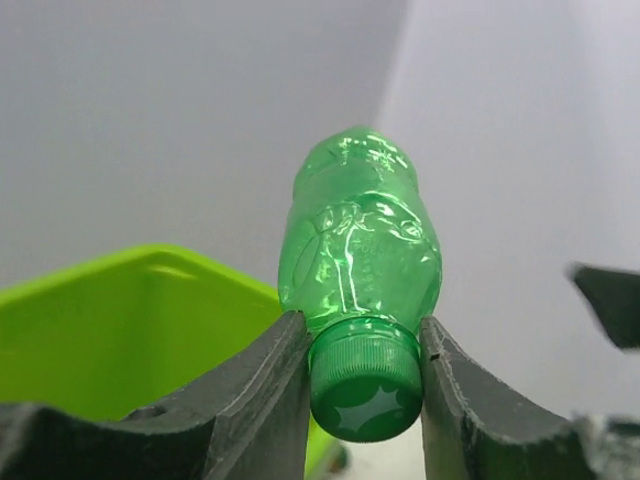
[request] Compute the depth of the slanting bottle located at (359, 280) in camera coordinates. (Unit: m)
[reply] Looks like 0.140 m.
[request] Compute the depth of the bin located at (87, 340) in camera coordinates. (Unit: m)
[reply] Looks like 0.470 m.
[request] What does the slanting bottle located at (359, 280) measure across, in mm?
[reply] Approximately 52 mm.
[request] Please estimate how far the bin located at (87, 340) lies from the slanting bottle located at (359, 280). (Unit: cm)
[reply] Approximately 44.2 cm.
